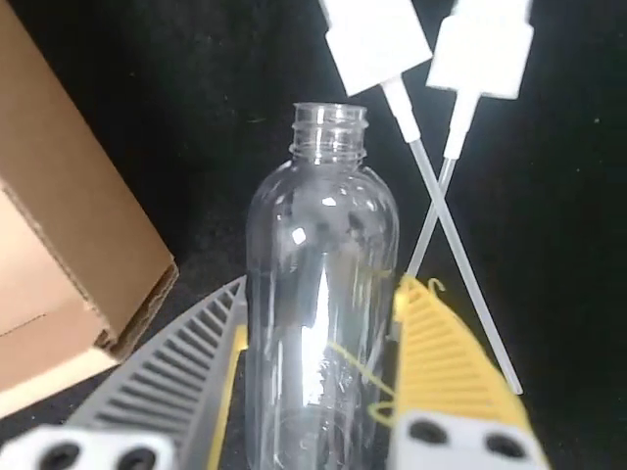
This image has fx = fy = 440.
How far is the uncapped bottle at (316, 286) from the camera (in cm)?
12.3
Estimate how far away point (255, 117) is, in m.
0.14
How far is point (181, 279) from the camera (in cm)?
15.6
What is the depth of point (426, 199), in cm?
14.4
